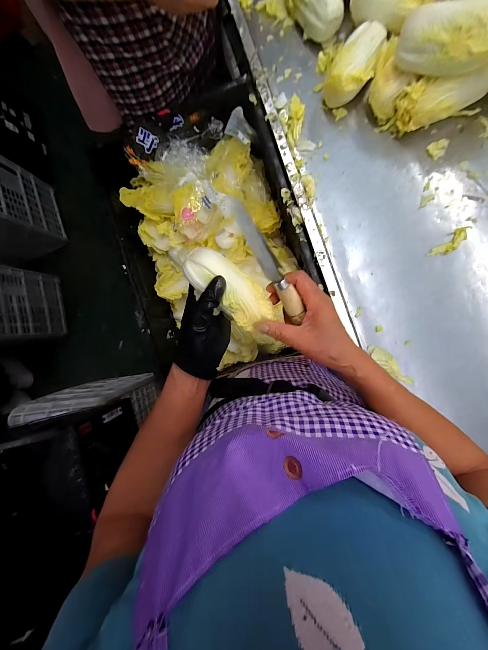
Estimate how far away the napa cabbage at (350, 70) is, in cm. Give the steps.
Edge pixels: (377, 21), (330, 109)
Actual span: about 18.6 cm
Apparent span = sqrt((377 - 330)^2 + (109 - 21)^2) = 100 px
Focal length: about 270 px
Distance = focal length * actual span / apparent span = 270 * 18.6 / 100 = 50.2 cm
